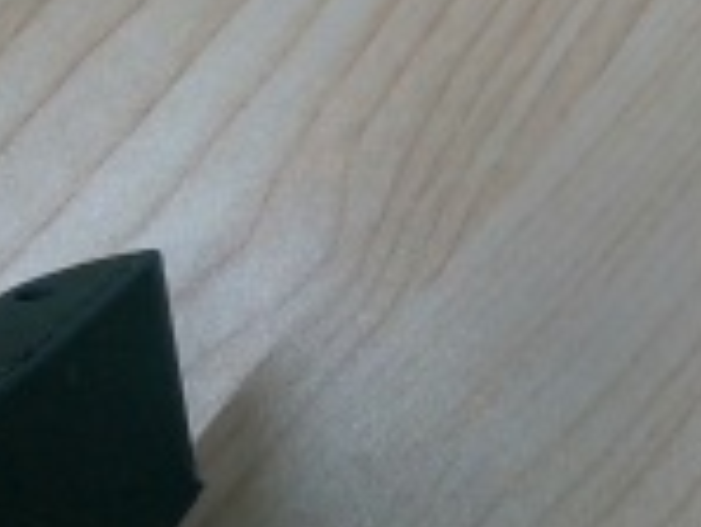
| the spot at pixel (552,49) z-depth | 11.4 centimetres. |
| depth reading for the spot at pixel (7,138) | 12.4 centimetres. |
| the spot at pixel (7,87) to the spot at pixel (552,49) dist | 6.1 centimetres. |
| the spot at pixel (618,298) → the spot at pixel (566,195) length | 1.3 centimetres. |
